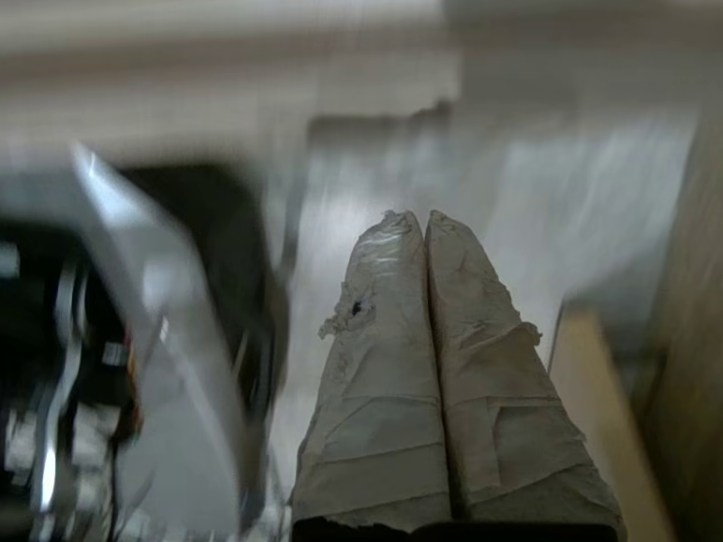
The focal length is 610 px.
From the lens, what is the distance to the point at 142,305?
0.57 meters

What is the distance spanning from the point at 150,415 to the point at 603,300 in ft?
1.94

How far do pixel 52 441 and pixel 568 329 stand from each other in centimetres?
68.0

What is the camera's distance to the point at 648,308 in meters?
0.81

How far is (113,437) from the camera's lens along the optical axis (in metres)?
0.74

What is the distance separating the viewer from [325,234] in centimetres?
79.1

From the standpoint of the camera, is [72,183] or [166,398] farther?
[166,398]

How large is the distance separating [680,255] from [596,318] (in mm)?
142

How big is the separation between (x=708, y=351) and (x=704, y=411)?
0.237 feet

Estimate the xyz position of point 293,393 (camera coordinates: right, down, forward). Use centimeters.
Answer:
(-10.8, 19.3, 95.4)

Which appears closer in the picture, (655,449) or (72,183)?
(72,183)

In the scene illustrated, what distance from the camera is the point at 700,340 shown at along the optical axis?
691 mm

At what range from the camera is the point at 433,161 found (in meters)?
0.72

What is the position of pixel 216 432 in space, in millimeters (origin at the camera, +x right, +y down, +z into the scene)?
(-165, 183, 688)

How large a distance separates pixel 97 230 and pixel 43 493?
1.521ft

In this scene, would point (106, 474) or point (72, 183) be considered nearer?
point (72, 183)

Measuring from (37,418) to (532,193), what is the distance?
2.174 feet

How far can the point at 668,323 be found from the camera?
773 mm

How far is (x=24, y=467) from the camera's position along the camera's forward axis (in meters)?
0.79

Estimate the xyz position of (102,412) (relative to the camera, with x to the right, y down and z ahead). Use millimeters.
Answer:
(-313, 171, 730)

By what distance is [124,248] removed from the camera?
1.724ft
